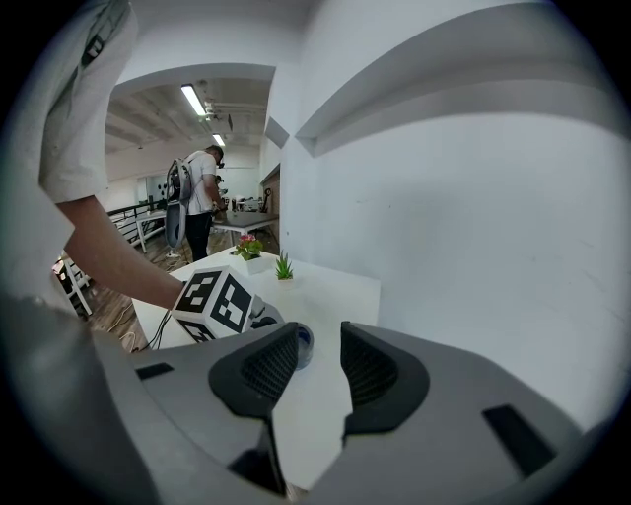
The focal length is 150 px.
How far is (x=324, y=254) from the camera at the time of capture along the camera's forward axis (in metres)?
0.99

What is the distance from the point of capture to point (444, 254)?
1.066ft

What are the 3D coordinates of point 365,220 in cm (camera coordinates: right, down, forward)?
(20.3, -13.1, 60.4)

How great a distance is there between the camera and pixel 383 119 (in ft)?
1.36

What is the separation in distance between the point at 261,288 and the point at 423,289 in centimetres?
51.2

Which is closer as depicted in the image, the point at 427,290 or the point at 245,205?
the point at 427,290

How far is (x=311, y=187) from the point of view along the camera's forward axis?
104.5 centimetres

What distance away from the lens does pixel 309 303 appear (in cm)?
42.8

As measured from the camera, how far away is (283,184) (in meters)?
1.14

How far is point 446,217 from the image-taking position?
1.011ft

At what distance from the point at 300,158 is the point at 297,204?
335mm

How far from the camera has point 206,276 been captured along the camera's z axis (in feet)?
0.49

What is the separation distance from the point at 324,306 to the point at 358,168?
57.4 cm

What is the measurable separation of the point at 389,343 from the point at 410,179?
484 millimetres

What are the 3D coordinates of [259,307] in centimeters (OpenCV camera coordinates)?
(-7.9, 7.7, 19.3)

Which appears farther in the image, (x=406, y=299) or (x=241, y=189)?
(x=241, y=189)

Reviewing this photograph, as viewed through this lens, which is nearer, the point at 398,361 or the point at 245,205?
the point at 398,361
